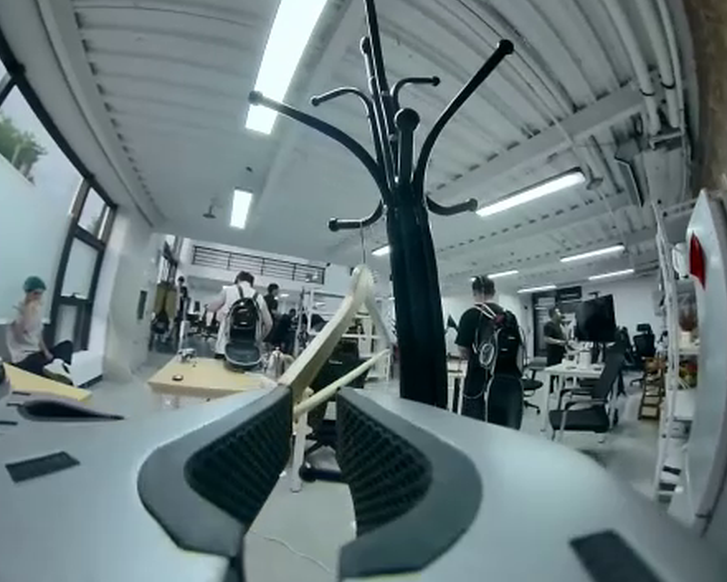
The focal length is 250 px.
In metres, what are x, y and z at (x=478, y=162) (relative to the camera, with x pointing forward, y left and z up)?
(2.447, -1.293, 1.340)

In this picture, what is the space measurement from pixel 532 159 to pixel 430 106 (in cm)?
127.5

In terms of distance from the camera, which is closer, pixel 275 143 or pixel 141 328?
pixel 275 143

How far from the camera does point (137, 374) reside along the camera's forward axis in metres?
2.606

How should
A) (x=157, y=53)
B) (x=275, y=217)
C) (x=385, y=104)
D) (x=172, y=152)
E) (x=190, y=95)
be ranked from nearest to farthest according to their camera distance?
(x=385, y=104), (x=157, y=53), (x=190, y=95), (x=172, y=152), (x=275, y=217)

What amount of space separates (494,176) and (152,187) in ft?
14.271

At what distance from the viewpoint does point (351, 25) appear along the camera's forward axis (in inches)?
34.93

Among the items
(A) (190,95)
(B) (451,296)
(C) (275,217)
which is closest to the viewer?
(A) (190,95)

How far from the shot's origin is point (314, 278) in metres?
4.248

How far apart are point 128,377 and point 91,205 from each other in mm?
2315

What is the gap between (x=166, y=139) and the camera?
68.94 inches

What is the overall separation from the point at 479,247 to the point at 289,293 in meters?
3.367

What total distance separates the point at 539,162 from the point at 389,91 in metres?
2.847

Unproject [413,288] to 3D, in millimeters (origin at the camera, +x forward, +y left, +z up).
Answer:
(276, -55, 2)

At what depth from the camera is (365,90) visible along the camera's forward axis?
61.06 inches

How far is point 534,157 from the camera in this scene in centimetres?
203.2

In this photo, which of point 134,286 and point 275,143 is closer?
point 275,143

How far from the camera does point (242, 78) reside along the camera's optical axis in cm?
129.9

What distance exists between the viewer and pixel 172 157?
2.038 metres

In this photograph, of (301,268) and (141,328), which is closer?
(141,328)

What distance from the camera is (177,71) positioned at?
42.93 inches

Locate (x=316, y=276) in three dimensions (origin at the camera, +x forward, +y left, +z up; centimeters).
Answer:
(426.3, 81.0, 23.6)

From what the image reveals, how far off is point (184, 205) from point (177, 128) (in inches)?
71.26
